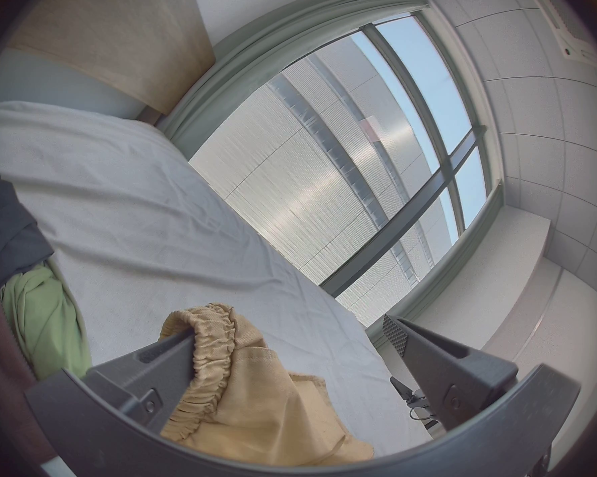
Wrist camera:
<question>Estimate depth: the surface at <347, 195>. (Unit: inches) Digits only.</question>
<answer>46.0</answer>
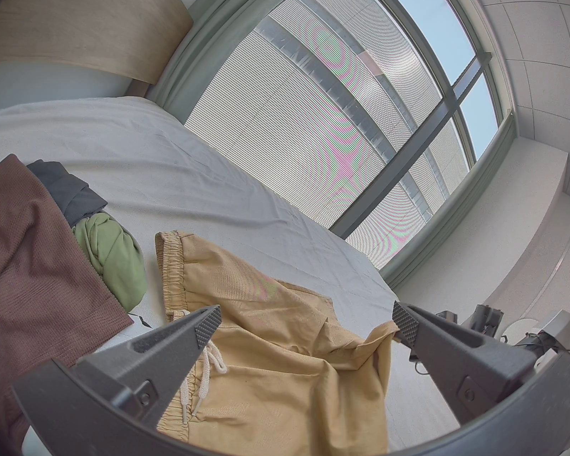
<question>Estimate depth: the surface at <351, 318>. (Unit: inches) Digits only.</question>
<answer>20.3</answer>
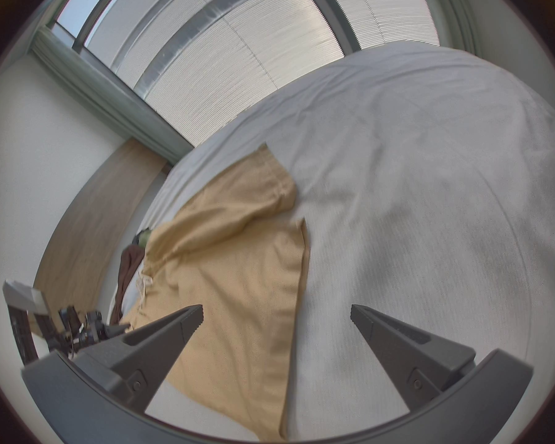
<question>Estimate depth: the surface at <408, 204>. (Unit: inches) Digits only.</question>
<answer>4.8</answer>
